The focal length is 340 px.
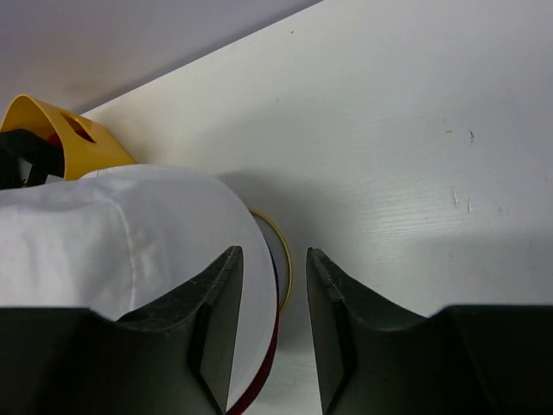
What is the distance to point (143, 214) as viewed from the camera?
19.2 centimetres

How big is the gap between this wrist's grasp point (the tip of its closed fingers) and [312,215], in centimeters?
20.2

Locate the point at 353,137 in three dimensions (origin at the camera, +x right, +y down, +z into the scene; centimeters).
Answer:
(7.6, -6.6, 32.8)

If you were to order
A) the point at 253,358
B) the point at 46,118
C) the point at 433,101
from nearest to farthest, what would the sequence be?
the point at 253,358
the point at 433,101
the point at 46,118

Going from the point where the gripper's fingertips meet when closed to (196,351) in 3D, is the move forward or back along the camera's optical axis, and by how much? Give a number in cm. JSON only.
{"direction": "back", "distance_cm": 7.9}

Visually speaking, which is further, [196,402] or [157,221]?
[157,221]

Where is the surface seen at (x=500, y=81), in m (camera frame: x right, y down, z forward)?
(0.179, -0.099, 0.266)

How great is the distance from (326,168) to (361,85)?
0.086m

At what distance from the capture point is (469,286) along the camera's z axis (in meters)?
0.270

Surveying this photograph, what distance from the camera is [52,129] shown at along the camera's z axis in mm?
520

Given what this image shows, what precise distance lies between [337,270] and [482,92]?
24.6cm

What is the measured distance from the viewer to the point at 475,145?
27.3cm

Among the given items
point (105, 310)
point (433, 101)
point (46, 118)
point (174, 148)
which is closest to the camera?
point (105, 310)

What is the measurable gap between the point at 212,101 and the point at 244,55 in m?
0.068

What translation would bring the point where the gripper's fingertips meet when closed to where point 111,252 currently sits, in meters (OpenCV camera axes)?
(-0.081, 0.005, 0.025)

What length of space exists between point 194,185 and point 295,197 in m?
0.146

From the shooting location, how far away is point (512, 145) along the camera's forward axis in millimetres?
260

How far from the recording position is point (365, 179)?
12.59 inches

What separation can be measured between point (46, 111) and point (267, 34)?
29.1 cm

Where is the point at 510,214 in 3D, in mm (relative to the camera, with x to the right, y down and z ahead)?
(180, 7, 258)

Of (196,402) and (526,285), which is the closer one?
(196,402)

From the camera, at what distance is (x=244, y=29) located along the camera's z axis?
39.8 cm

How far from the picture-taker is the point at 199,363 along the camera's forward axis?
2.87 inches

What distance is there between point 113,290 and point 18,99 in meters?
0.439

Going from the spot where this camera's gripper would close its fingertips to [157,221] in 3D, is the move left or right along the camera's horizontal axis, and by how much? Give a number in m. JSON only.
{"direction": "left", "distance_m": 0.065}

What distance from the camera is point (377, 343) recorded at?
0.146 ft

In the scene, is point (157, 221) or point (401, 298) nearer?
point (157, 221)
